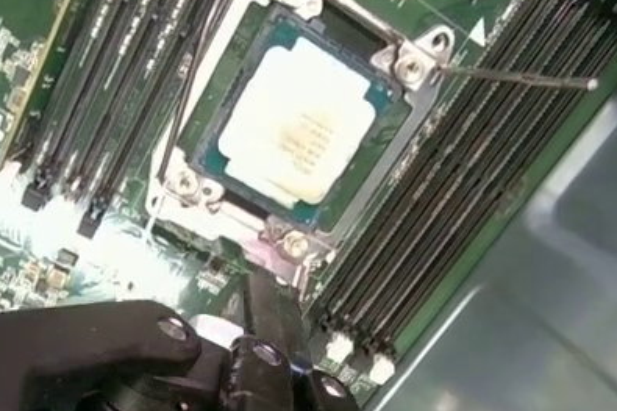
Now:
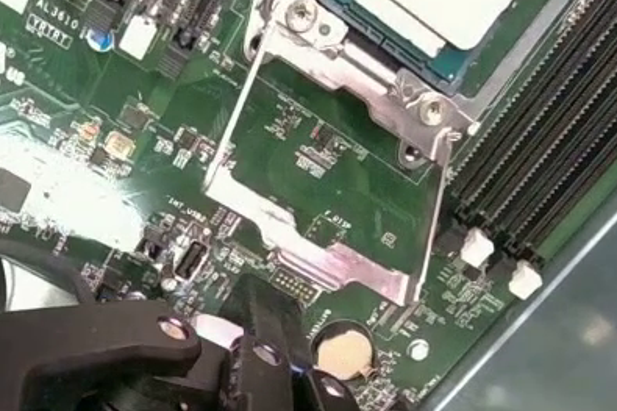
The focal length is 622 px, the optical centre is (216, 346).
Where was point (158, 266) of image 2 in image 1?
hidden
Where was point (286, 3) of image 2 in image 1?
[174, 175]
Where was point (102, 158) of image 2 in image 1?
[45, 287]
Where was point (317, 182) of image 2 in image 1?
[215, 297]
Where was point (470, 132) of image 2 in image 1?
[328, 259]
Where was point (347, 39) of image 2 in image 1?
[224, 199]
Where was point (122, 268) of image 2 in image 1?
hidden
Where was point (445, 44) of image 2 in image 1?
[299, 200]
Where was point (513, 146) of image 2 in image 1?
[366, 265]
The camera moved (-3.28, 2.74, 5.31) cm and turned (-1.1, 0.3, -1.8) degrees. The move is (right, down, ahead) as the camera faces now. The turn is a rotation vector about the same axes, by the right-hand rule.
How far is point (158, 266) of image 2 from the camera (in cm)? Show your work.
Match in image 1: hidden, so can't triangulate
Depth by eye ≈ 20.5 cm
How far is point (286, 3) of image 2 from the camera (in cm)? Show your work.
Match in image 1: (174, 175)
Lens distortion: small
Corrected for the turn = (174, 175) rotated by (1.1, -0.3, 1.8) degrees = (176, 161)
Parallax in y = 161 − 3 = 158 px
Pixels from centre = 161 − 346 = -185 px
Depth = (focal length × move down − pixels from centre × move ahead) ÷ parallax = (622 × 2.74 − (-185) × 5.31) ÷ 158 = (1704.28 − (-982.35)) ÷ 158 = 2686.63 ÷ 158 = 17.0 cm
